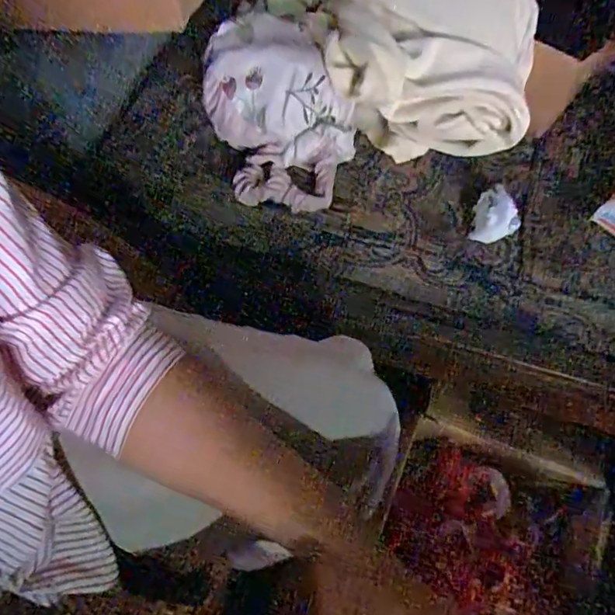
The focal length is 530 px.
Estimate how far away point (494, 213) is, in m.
0.53
